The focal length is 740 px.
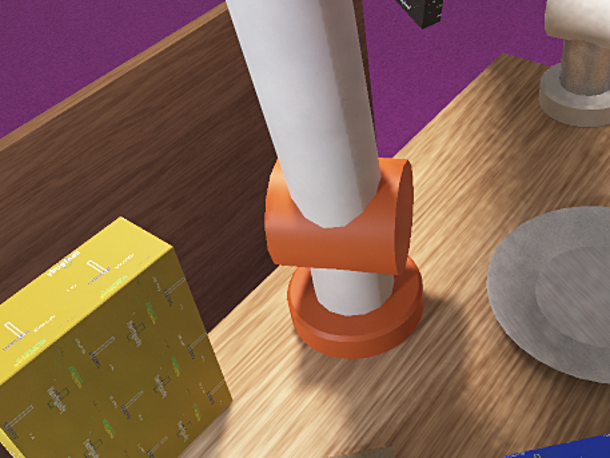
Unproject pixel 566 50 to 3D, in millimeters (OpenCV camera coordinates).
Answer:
(328, -225, 901)

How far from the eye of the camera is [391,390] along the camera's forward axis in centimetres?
68.9

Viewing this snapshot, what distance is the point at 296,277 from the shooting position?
0.764 meters

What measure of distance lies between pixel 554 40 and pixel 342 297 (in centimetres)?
223.1

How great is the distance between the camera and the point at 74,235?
94.7cm

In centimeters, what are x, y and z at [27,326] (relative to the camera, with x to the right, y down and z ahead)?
(-18.8, 6.7, 52.9)

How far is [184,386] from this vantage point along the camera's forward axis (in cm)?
64.3

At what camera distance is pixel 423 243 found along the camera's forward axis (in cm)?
82.0

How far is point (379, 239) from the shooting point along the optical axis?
61.9 centimetres

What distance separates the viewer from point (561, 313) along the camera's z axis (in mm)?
716

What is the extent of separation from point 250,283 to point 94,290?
0.730 meters

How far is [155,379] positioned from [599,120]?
2.086 feet

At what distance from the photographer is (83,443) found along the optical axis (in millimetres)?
576

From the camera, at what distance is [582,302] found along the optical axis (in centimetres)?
72.1

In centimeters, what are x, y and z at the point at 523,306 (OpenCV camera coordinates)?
(21.9, 7.8, 72.3)
